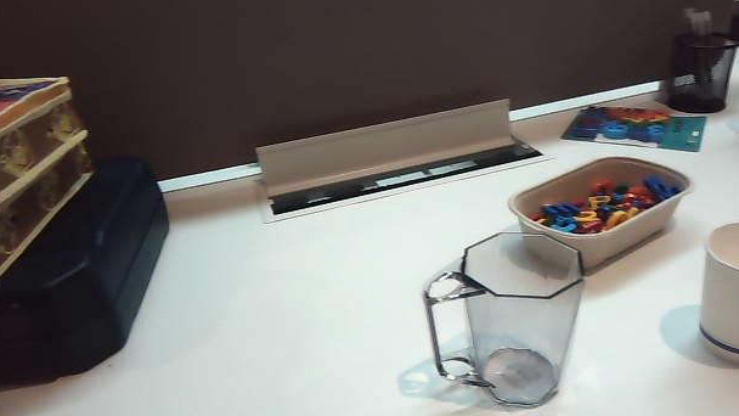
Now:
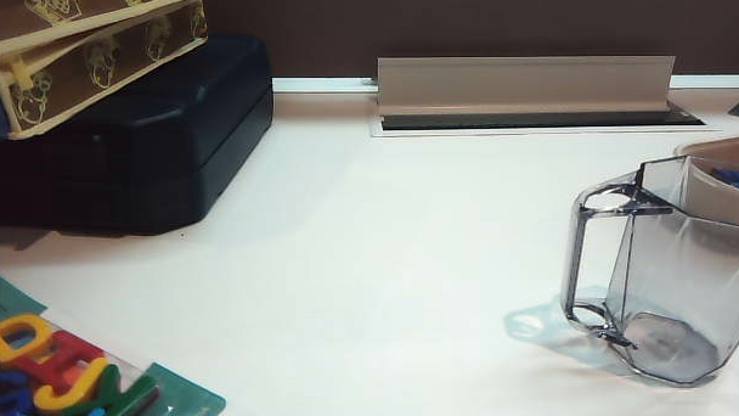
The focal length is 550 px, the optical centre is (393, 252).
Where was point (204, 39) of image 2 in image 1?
[90, 173]
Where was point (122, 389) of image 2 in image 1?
out of view
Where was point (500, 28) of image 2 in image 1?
[358, 101]
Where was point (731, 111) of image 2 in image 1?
[562, 136]
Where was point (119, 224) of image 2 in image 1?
[49, 370]
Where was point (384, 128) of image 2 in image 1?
[274, 212]
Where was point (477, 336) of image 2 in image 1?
[378, 401]
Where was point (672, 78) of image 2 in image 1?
[511, 114]
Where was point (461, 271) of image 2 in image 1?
[359, 344]
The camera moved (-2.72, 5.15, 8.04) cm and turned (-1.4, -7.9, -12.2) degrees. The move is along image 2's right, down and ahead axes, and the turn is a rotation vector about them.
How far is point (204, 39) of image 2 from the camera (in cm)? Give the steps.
Same point in image 1: (90, 173)
Lens distortion: small
Without the rotation = (90, 173) rotated by (1.4, 7.9, 12.2) degrees = (204, 113)
Parallax in y = 113 - 39 = 74 px
Pixels from centre = 113 - 252 = -139 px
Depth = (focal length * move down - pixels from centre * move ahead) / parallax = (550 * 5.15 - (-139) * 8.04) / 74 = (2832.5 - (-1117.56)) / 74 = 3950.06 / 74 = 53.4 cm
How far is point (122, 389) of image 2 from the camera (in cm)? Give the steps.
Same point in image 1: out of view, so can't triangulate
Depth by eye: about 24.8 cm
